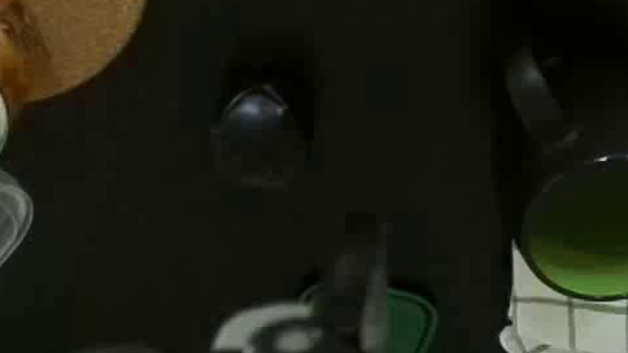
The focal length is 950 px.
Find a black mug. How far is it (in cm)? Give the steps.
Location: (607, 203)
Edges: (603, 59), (610, 299)
Apparent size = √((610 - 603)² + (299 - 59)²) = 240 px
Real size ≈ 11.8 cm
Distance from the camera = focal length × real size / apparent size = 950 × 11.8 / 240 = 46.7 cm
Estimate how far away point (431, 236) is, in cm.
57.9
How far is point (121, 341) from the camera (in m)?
0.612
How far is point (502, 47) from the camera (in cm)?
50.5
